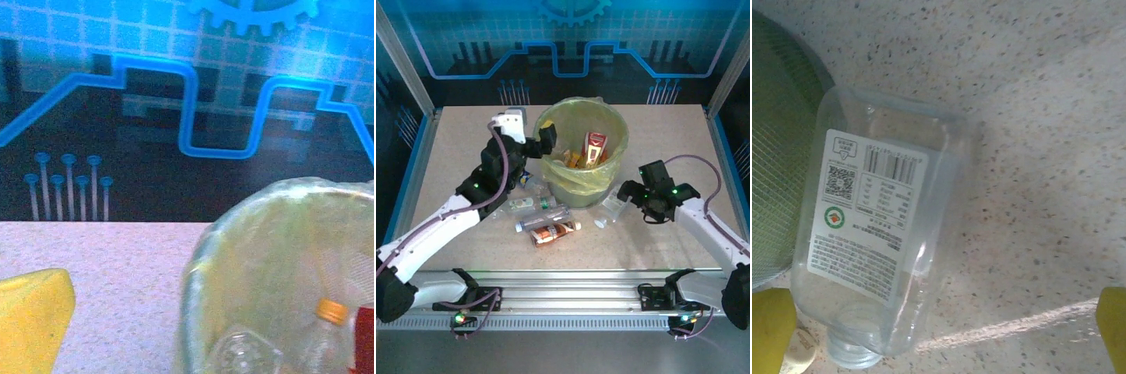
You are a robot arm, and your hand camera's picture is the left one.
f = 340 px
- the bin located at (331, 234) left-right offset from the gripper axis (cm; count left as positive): -8.5
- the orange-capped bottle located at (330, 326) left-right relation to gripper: right
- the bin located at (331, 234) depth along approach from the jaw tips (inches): 7.3
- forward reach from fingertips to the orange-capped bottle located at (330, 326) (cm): 15.5
